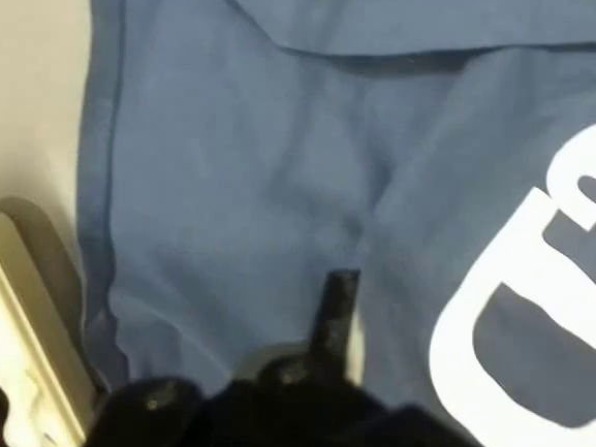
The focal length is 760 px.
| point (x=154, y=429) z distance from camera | 0.106 m |
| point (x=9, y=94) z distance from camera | 0.456 m |
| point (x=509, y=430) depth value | 0.367 m |
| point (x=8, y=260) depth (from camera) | 0.439 m |
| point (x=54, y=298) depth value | 0.476 m |
